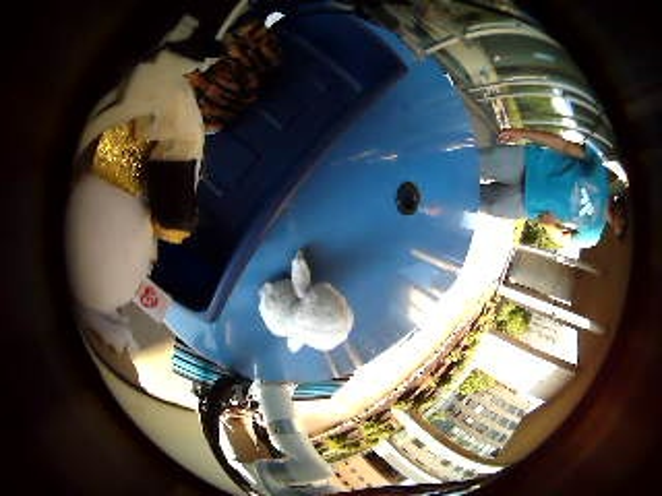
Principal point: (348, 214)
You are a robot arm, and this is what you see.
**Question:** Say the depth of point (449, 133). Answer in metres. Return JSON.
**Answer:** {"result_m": 0.357}

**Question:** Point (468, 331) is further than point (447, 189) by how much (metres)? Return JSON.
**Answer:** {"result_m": 3.662}

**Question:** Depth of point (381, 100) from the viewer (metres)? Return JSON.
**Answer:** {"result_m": 0.240}

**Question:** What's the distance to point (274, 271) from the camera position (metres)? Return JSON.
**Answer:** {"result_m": 0.219}

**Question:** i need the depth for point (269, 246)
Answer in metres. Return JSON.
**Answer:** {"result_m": 0.209}

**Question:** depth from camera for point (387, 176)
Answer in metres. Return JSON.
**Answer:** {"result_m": 0.280}

